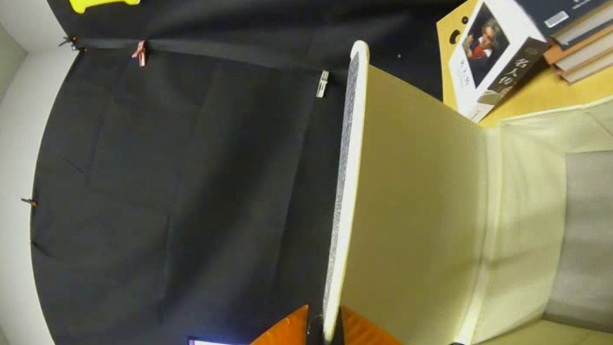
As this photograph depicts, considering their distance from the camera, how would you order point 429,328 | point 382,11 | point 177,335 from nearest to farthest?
point 429,328, point 382,11, point 177,335

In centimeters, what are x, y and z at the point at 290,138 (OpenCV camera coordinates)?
(-5.7, -13.7, 99.9)

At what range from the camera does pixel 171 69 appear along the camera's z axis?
38.46 inches

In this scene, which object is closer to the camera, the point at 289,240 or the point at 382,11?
the point at 382,11

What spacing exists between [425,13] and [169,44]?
3.110 ft

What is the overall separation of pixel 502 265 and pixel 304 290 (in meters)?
0.795

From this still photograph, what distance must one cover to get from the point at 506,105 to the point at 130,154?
1.116m

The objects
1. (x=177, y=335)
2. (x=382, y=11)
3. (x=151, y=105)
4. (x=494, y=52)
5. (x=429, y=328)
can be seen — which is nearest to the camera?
(x=429, y=328)

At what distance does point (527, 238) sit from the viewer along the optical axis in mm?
228

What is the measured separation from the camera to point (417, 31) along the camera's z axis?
0.740 metres

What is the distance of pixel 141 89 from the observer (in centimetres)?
94.3

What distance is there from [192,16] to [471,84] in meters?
0.908

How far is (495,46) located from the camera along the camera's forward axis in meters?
0.345

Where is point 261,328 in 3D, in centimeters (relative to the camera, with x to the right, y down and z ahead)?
(-17.0, 61.9, 84.7)

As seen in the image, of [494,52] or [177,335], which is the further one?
[177,335]

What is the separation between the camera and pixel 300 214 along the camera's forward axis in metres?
0.947

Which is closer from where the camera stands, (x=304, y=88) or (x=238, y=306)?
(x=238, y=306)

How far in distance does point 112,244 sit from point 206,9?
974mm

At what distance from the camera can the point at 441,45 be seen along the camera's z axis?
68.9 cm

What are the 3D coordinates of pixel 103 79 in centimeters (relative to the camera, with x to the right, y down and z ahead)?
(-86.4, -47.0, 91.4)

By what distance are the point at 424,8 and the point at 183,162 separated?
94.3 centimetres

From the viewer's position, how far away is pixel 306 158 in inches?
38.86

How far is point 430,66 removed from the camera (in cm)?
89.3
